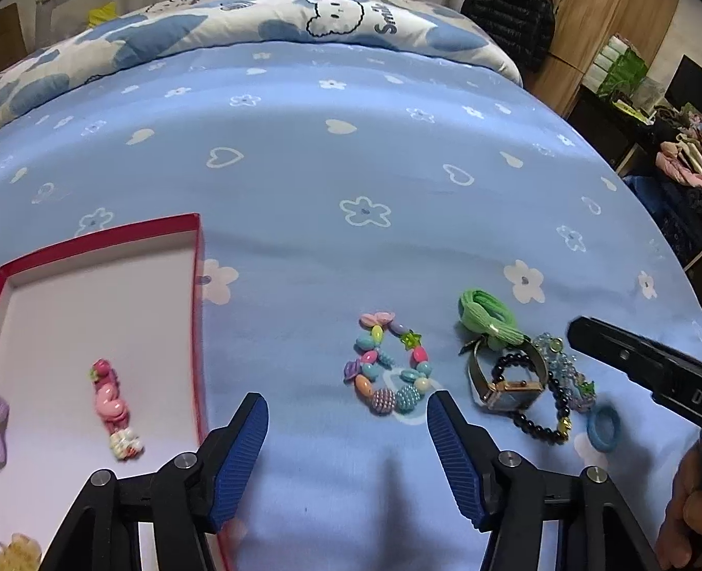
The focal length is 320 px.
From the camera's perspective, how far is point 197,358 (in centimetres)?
14.8

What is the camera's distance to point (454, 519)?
0.412ft

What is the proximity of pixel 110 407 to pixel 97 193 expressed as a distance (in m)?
0.23

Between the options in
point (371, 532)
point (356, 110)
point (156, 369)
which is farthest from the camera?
point (356, 110)

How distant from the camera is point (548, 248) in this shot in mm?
277

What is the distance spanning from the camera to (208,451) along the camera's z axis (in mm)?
75

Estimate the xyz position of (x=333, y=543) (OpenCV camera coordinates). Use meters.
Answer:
(-0.008, 0.122, 0.113)

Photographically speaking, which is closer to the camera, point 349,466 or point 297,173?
point 349,466

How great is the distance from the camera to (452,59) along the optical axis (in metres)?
0.74

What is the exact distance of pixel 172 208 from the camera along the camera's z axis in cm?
23.0

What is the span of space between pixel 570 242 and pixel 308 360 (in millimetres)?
312

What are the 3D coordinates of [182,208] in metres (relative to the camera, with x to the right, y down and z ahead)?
(-0.139, -0.067, 0.231)

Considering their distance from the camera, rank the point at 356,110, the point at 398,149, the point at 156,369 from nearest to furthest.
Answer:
the point at 156,369 → the point at 398,149 → the point at 356,110

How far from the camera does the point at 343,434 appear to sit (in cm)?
15.1

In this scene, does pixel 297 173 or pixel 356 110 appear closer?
pixel 297 173

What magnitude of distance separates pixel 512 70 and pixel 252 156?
1046mm

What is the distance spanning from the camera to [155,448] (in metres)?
0.13

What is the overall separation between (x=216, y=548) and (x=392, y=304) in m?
0.18

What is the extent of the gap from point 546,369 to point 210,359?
21.3 centimetres

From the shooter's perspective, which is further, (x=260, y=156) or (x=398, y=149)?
(x=398, y=149)

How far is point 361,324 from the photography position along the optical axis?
7.64 inches

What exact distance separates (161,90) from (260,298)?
0.47 meters

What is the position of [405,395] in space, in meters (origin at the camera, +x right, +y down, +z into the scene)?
(0.031, 0.060, 0.165)
